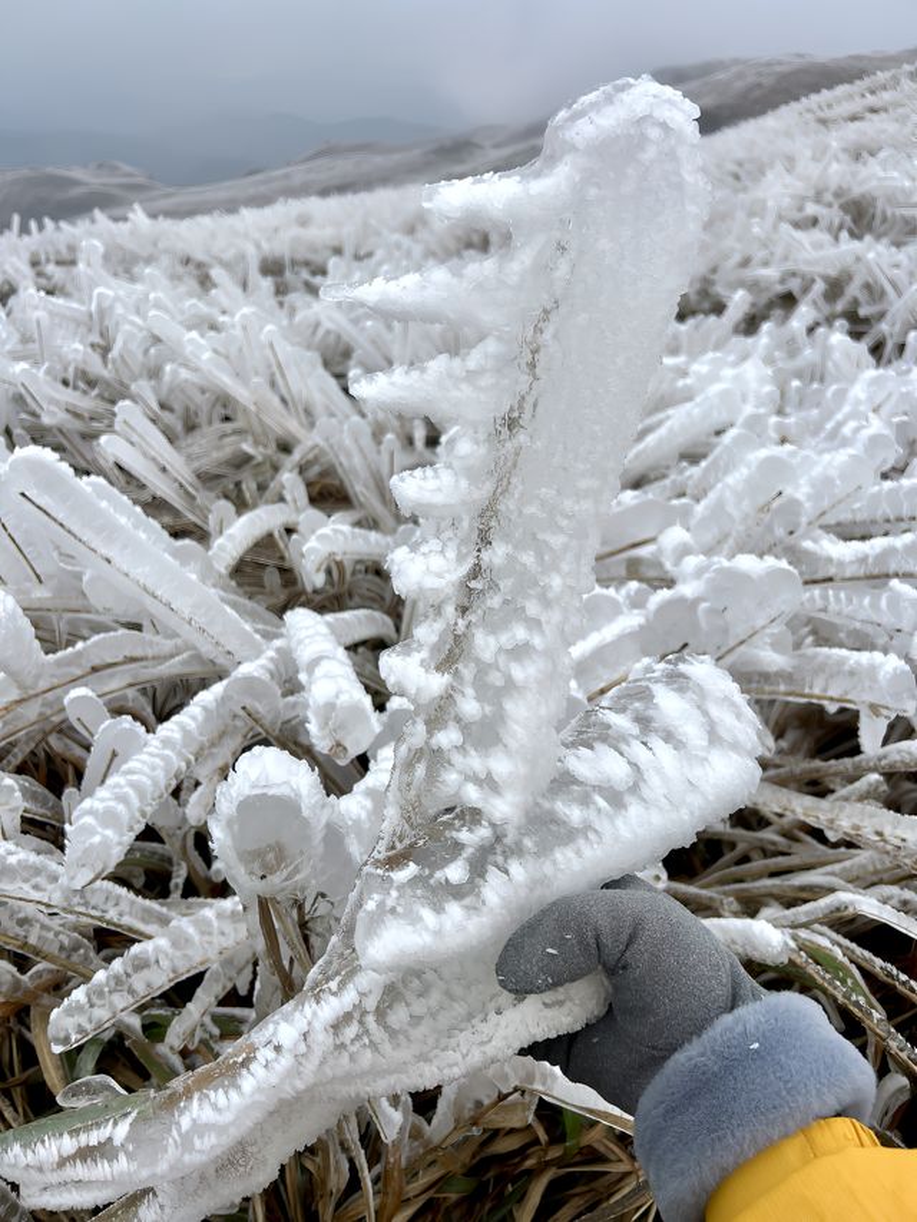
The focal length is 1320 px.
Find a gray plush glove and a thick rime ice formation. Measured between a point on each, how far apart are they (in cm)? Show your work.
Gray plush glove: pixel (684, 1039), depth: about 63.8 cm
Thick rime ice formation: pixel (526, 437), depth: about 51.7 cm
Gap in the image plane: about 28.6 cm
Depth gap = 63.8 - 51.7 = 12.1 cm
Distance = sqrt(gap in the image plane^2 + depth gap^2) = sqrt(28.6^2 + 12.1^2) = 31.1 cm
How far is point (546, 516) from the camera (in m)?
0.54
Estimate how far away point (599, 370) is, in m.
0.50
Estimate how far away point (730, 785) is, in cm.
59.1
